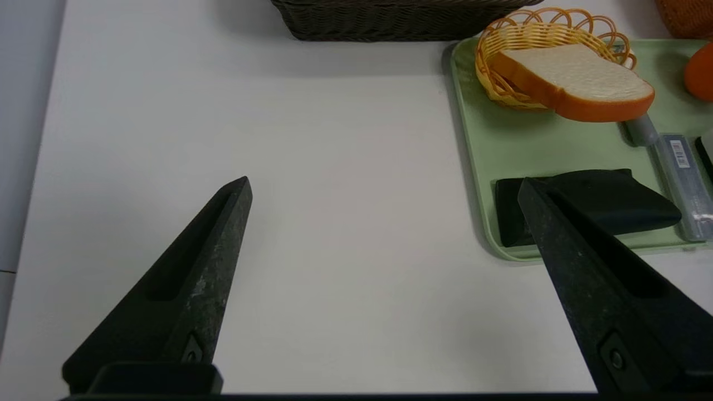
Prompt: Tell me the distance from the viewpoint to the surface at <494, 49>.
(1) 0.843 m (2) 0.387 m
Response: 2

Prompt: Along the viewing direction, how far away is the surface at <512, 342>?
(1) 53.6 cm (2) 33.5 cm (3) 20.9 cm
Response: 2

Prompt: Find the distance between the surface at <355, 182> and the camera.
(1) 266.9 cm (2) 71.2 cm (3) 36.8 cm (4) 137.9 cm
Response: 3

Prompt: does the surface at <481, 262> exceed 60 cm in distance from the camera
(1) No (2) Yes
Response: 1

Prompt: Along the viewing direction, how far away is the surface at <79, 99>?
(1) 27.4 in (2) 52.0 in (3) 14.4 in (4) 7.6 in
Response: 3

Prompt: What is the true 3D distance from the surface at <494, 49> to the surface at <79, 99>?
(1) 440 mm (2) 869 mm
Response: 1

